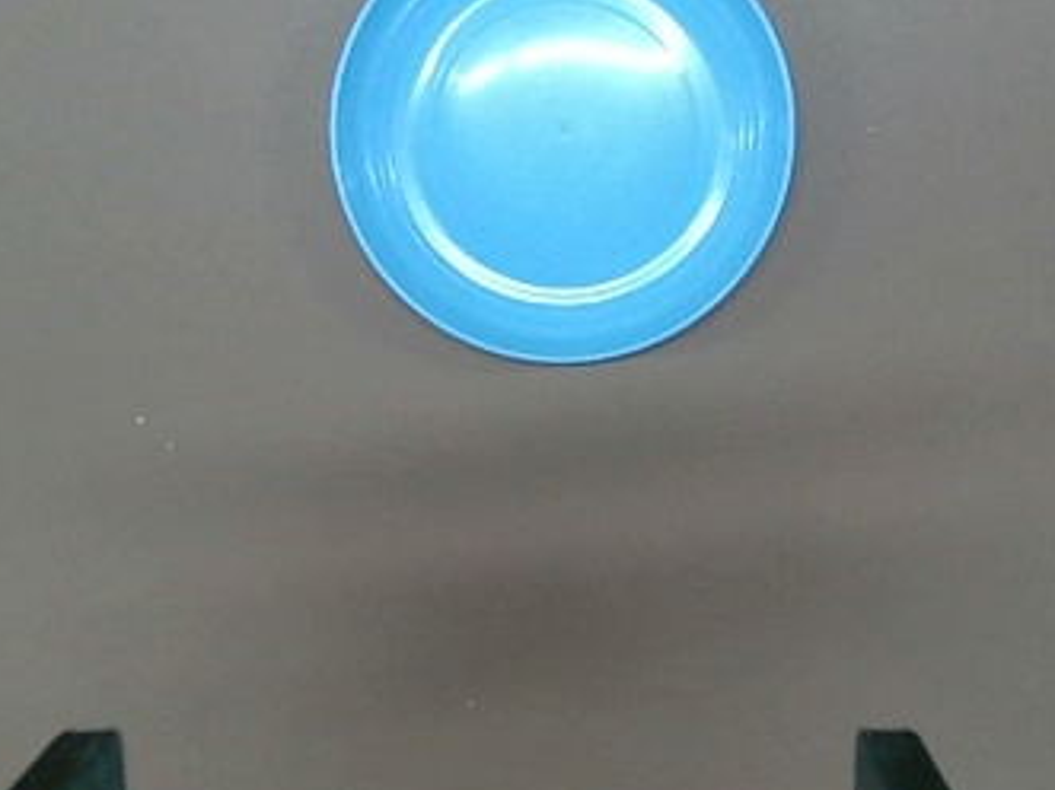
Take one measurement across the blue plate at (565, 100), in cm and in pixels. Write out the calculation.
Actual size ≈ 19.5 cm
Edges: (333, 129), (792, 129)
Size in pixels = 792 − 333 = 459 px
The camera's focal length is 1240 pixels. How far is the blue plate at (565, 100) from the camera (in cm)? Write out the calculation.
Depth = focal length × actual size ÷ size in pixels = 1240 × 19.5 ÷ 459 = 52.7 cm
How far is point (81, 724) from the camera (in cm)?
58.0
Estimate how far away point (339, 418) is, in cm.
56.3
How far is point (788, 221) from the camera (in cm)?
55.0
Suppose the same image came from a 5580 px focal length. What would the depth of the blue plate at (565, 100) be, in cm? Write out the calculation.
Depth = focal length × actual size ÷ size in pixels = 5580 × 19.5 ÷ 459 = 237.1 cm
